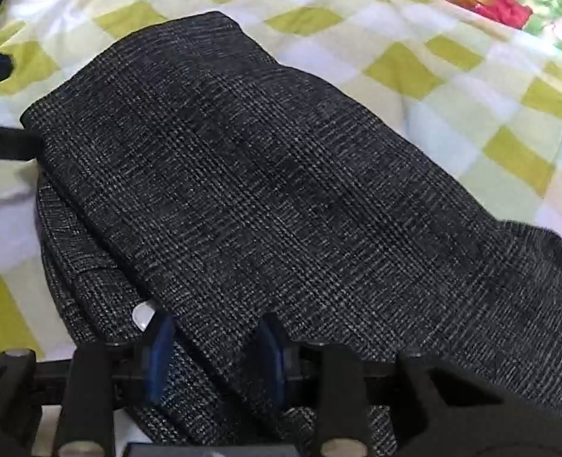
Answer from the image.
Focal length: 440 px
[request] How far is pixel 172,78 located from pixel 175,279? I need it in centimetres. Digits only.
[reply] 10.6
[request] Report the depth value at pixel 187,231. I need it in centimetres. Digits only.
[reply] 18.9
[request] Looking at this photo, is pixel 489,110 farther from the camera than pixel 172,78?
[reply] yep
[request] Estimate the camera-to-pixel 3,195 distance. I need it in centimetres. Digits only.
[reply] 21.1
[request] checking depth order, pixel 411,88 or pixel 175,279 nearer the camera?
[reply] pixel 175,279
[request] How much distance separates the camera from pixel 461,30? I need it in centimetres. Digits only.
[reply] 42.6
